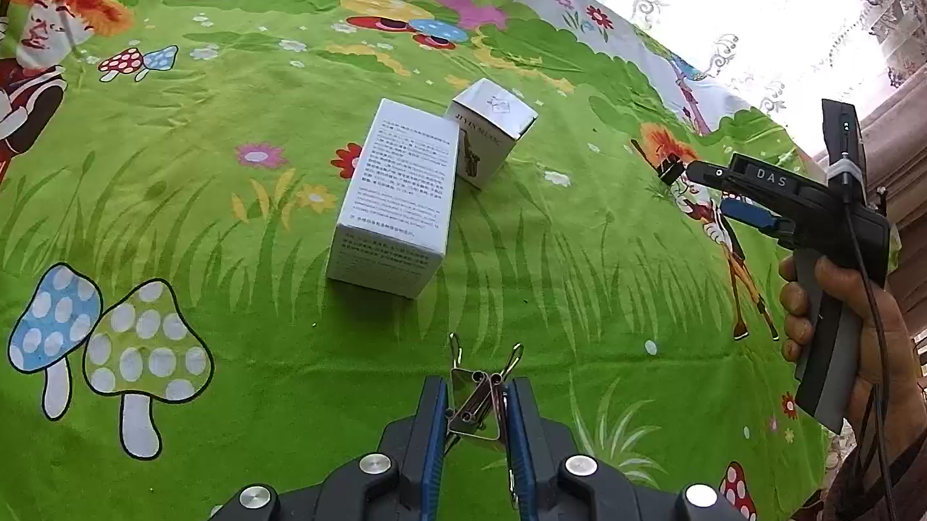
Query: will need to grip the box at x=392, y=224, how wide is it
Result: 0.040 m
